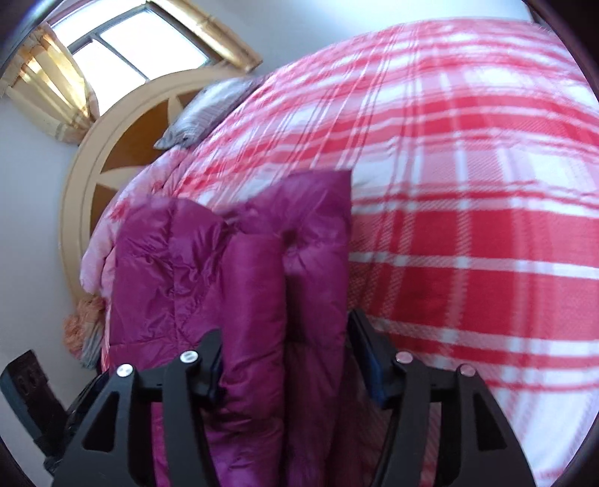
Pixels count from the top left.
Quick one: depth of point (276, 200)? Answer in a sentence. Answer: From the lens, point (276, 200) is about 14.6 cm away.
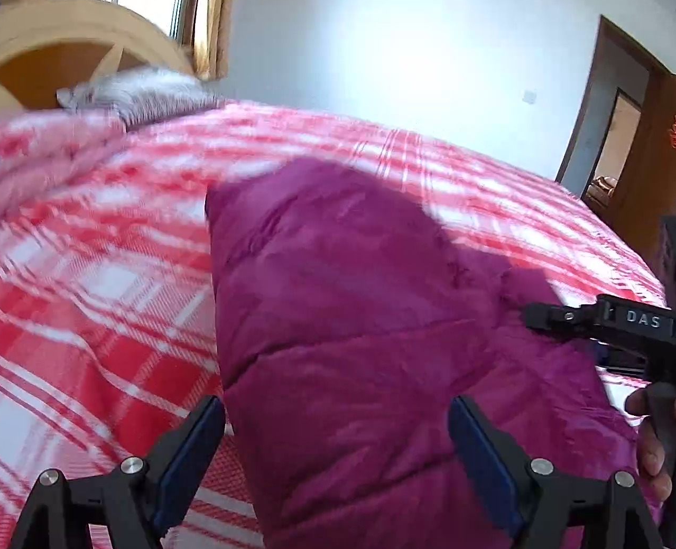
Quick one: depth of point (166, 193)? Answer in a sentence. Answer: From the lens, point (166, 193) is about 38.8 cm away.
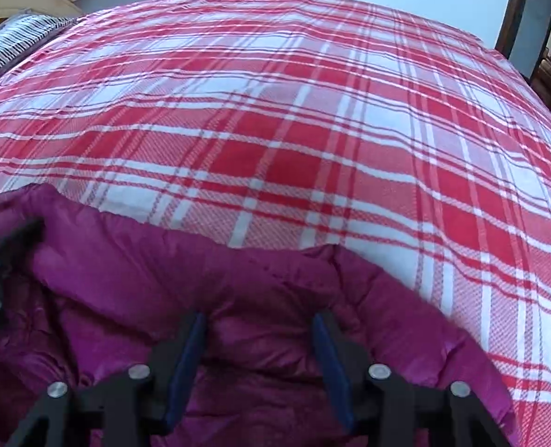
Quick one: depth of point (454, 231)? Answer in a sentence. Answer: From the lens, point (454, 231) is about 16.6 cm away.
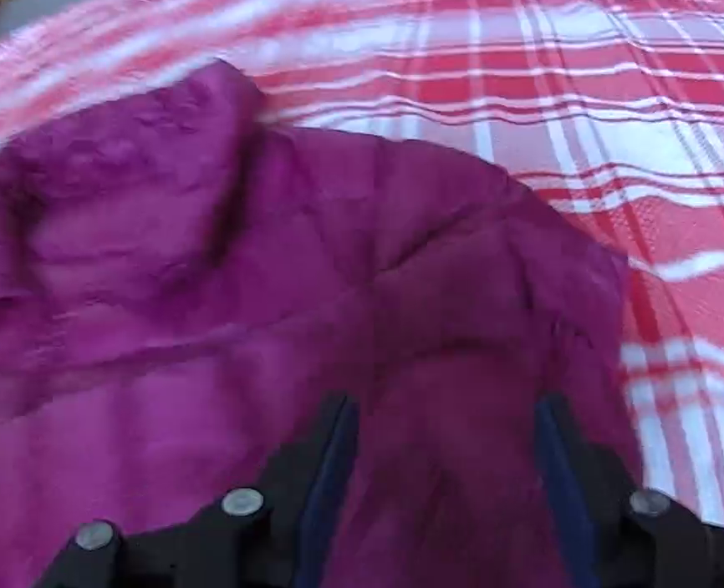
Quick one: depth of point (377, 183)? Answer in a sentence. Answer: From the lens, point (377, 183) is about 20.4 cm away.
